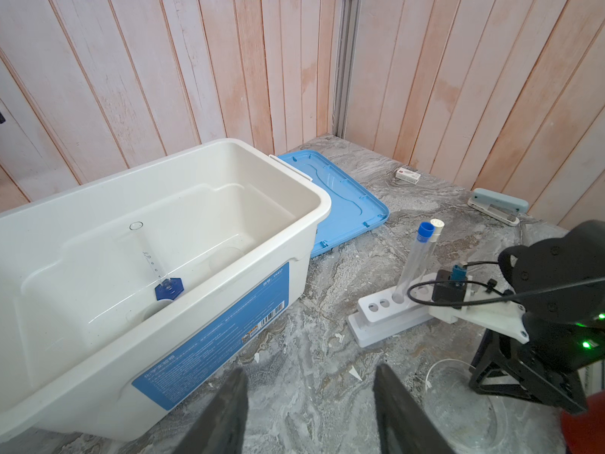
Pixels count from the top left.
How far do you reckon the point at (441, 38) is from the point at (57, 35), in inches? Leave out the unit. 28.5
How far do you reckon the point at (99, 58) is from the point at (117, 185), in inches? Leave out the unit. 8.1
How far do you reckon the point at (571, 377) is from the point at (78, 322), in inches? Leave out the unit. 22.6
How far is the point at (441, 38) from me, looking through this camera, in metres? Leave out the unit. 0.604
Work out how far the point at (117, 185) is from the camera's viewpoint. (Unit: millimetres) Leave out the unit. 334
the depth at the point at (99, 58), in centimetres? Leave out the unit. 39.6
